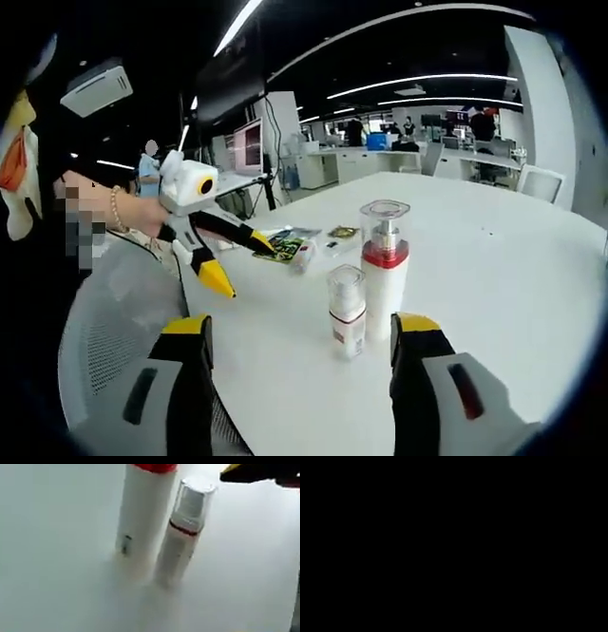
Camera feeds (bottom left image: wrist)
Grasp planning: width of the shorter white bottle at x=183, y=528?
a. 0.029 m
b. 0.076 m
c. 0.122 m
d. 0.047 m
a

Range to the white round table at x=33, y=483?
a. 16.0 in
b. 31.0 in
a

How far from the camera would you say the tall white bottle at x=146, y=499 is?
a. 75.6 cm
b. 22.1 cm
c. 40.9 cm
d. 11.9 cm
b

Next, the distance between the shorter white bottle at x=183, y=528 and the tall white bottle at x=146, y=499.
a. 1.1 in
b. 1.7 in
b

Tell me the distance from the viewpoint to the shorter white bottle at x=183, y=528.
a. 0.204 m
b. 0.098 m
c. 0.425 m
a

